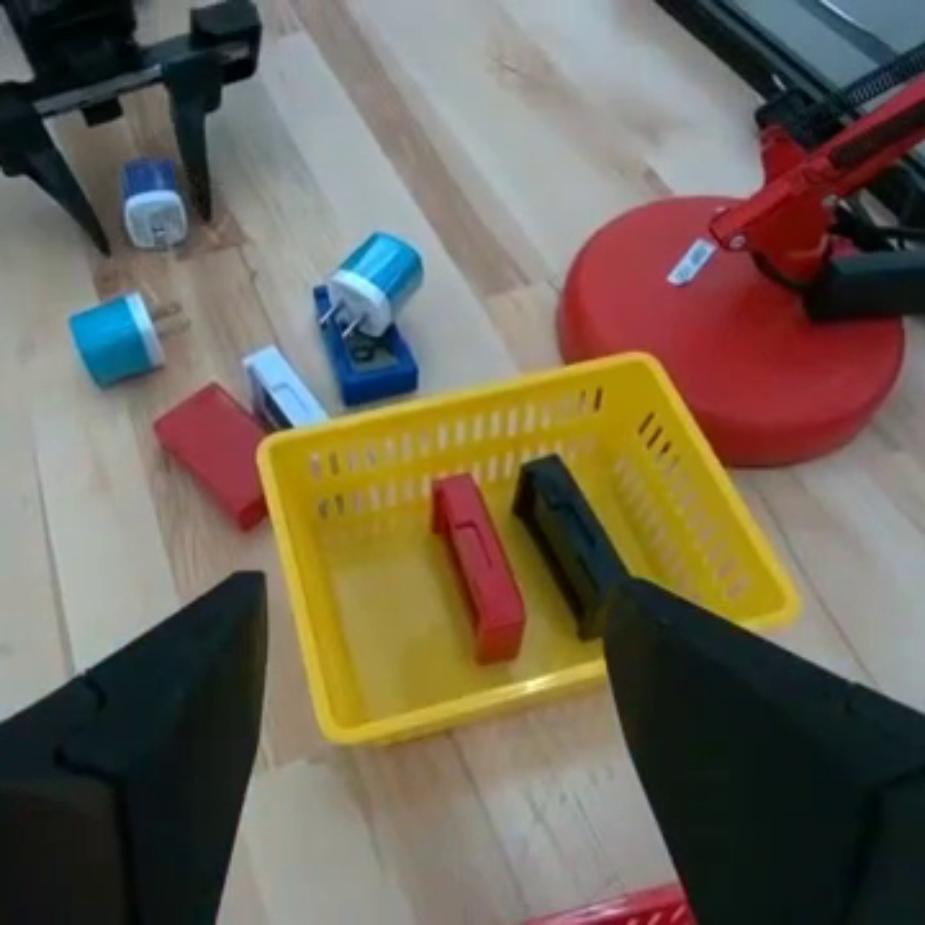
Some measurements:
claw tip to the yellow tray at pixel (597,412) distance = 0.235m
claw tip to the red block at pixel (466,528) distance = 0.195m
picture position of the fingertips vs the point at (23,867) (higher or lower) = higher
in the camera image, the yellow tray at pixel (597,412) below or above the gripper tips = above
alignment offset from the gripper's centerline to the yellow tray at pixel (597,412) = 0.081m to the right, then 0.039m down
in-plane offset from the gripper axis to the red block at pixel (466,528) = 0.026m to the right, then 0.071m down
